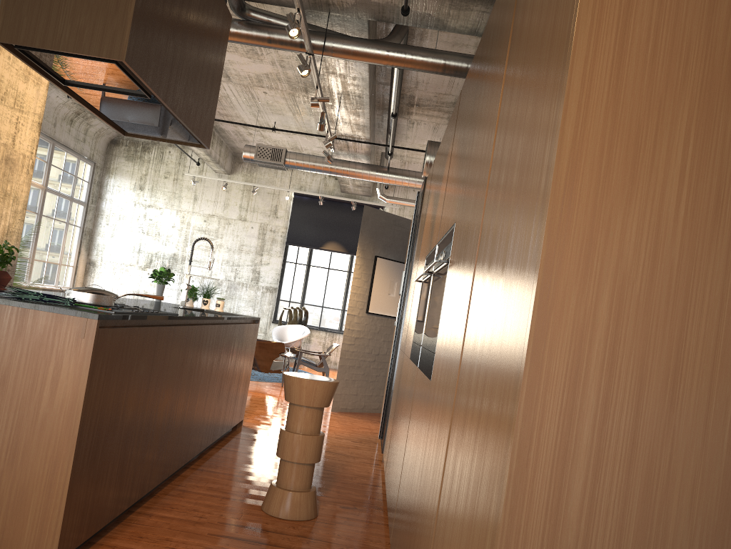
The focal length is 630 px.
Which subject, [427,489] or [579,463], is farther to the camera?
[427,489]

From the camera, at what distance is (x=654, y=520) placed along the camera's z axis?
1317mm

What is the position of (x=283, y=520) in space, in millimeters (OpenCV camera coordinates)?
(-562, 1531, 4311)

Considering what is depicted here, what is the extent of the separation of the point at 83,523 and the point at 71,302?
1.13m

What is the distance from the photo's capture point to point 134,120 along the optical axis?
14.2ft

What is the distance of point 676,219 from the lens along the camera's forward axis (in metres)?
1.34

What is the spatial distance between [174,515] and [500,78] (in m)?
3.29

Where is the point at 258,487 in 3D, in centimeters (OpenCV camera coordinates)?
(-84, 151, 496)

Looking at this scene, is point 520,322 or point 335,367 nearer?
point 520,322

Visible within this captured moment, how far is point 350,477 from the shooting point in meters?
5.75

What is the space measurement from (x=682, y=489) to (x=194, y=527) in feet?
10.8

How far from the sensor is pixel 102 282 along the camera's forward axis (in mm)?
16906

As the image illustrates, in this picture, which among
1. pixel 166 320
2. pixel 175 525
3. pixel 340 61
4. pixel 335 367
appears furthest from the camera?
pixel 335 367

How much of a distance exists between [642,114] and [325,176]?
1594 centimetres

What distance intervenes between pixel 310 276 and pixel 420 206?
10.5 metres

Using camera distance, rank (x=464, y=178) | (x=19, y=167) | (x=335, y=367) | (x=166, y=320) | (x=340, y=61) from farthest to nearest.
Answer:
1. (x=335, y=367)
2. (x=340, y=61)
3. (x=19, y=167)
4. (x=166, y=320)
5. (x=464, y=178)

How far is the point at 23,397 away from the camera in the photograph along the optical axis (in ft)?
9.85

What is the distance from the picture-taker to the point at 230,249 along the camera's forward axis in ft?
55.5

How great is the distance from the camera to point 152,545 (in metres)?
3.55

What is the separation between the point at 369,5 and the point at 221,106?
709cm

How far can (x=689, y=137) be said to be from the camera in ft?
4.42

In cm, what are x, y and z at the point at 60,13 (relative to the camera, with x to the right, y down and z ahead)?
(-151, -139, 314)
